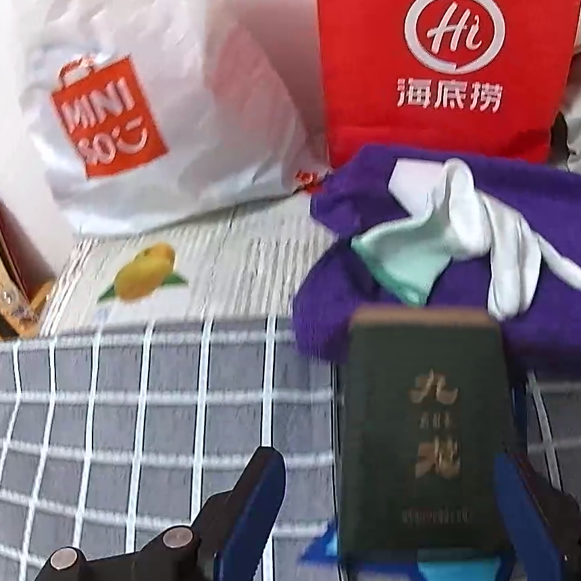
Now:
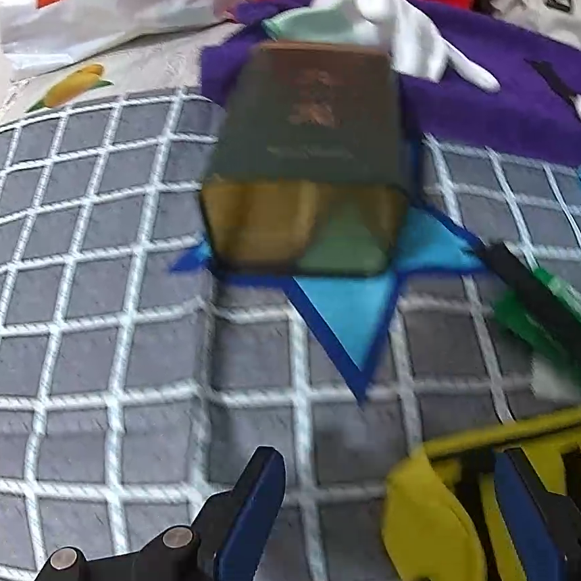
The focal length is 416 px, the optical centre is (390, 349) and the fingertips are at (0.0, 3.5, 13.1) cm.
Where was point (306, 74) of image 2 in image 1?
[418, 385]
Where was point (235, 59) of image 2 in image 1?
[333, 328]
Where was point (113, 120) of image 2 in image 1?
[203, 361]
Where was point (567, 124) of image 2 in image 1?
out of view
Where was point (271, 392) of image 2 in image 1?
out of view
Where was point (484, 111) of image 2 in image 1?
out of view
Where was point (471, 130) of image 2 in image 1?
[569, 365]
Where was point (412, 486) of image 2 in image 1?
out of view
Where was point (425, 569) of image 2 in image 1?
out of view
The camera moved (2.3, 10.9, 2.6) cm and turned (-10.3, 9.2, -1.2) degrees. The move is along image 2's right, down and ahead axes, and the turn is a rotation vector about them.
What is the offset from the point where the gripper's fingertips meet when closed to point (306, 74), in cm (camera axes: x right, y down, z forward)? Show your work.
Same point in image 1: (418, 385)
Lens distortion: too large to triangulate
Depth ≈ 15.9 cm
Right of the camera ≈ -3.9 cm
Down from the camera ≈ -12.7 cm
From the fingertips = (right, down, depth) - fingertips = (-3.9, -12.7, 15.9) - (0.0, 3.5, 13.1) = (-3.9, -16.2, 2.8) cm
Between the fingers? no
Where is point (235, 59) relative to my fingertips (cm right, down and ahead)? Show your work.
Same point in image 1: (333, 328)
Lens distortion: too large to triangulate
Depth ≈ 17.6 cm
Right of the camera ≈ -8.5 cm
Down from the camera ≈ -15.9 cm
From the fingertips = (right, down, depth) - fingertips = (-8.5, -15.9, 17.6) - (0.0, 3.5, 13.1) = (-8.5, -19.4, 4.5) cm
Between the fingers? no
